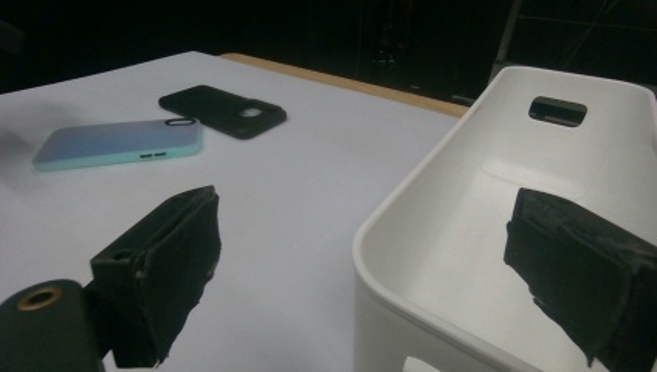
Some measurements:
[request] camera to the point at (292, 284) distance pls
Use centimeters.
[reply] Maybe 21.0cm.
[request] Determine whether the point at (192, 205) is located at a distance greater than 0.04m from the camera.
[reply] Yes
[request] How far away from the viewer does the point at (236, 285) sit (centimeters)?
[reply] It's about 20.9cm away.
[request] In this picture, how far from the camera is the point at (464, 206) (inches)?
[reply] Close to 10.8in.
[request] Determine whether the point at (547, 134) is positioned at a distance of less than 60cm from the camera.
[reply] Yes
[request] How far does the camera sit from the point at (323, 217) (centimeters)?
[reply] It's 26.3cm away.
